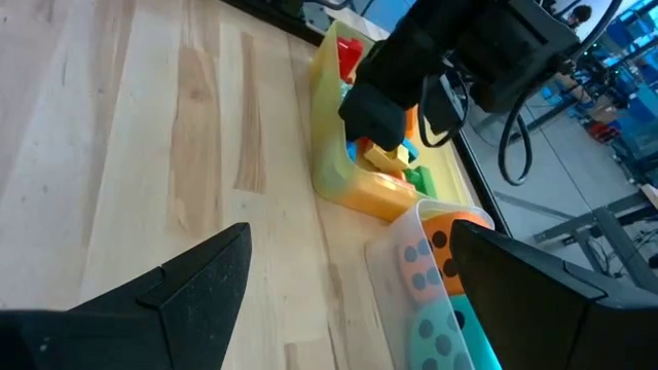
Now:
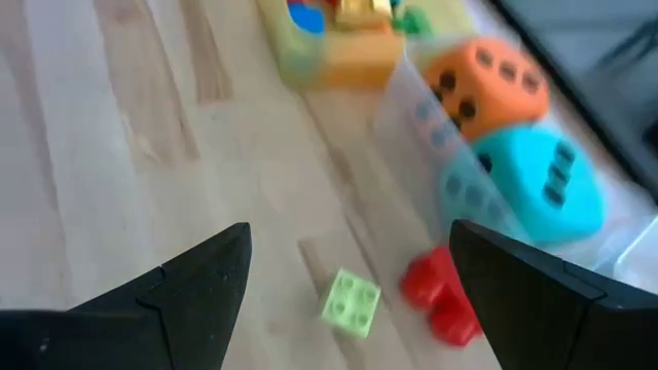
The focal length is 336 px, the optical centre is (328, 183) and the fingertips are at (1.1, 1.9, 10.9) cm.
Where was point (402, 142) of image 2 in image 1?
[389, 274]
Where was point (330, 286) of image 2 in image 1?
out of view
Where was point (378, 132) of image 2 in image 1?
[372, 259]
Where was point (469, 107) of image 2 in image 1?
[452, 265]
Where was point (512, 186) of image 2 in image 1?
[478, 350]
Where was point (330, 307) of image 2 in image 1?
out of view
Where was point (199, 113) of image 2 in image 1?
[233, 196]
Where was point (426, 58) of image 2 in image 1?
[429, 214]
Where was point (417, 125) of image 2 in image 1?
[403, 264]
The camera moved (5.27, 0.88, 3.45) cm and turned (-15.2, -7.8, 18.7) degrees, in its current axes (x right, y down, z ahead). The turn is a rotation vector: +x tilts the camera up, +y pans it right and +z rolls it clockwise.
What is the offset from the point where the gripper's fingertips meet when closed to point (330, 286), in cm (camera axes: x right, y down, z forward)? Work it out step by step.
In image 1: out of view, so can't triangulate
Depth by eye ≈ 22.0 cm
Right of the camera = (x - centre x) · depth / focal length = (330 - 328) · 22.0 / 336 = 0.1 cm
Down from the camera = (y - centre y) · depth / focal length = (286 - 183) · 22.0 / 336 = 6.7 cm
From the fingertips = (right, down, depth) - fingertips = (0.1, 6.7, 22.0) - (1.1, 1.9, 10.9) = (-1.0, 4.8, 11.1) cm
Would the fingertips close on that exact spot? no
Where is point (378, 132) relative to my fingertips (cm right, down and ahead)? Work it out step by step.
In image 1: (372, 259)
Lens distortion: small
With the camera's turn undone = (372, 259) rotated by (15.2, 7.8, -18.7) degrees = (426, 145)
Parallax in x = 426 - 378 = 48 px
Pixels from centre = 426 - 328 = 98 px
Depth = (focal length · move right - pixels from centre · move ahead) / parallax = (336 · 5.27 - 98 · 3.45) / 48 = (1770.72 - 338.1) / 48 = 1432.62 / 48 = 29.8 cm
Right of the camera = (x - centre x) · depth / focal length = (378 - 328) · 29.8 / 336 = 4.4 cm
Down from the camera = (y - centre y) · depth / focal length = (132 - 183) · 29.8 / 336 = -4.5 cm
From the fingertips = (right, down, depth) - fingertips = (4.4, -4.5, 29.8) - (1.1, 1.9, 10.9) = (3.3, -6.4, 18.9) cm
Would the fingertips close on that exact spot? no
